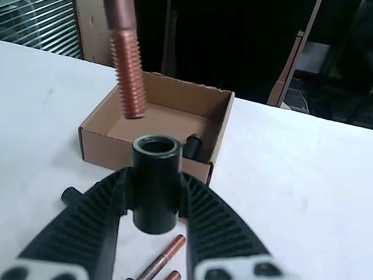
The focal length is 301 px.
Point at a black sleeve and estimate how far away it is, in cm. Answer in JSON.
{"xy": [157, 174], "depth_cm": 12.4}
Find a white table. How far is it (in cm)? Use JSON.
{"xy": [5, 140], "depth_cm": 38.0}
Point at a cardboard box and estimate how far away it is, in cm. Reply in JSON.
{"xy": [112, 144], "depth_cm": 32.8}
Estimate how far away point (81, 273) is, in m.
0.075
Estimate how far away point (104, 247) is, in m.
0.090
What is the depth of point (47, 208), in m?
0.306
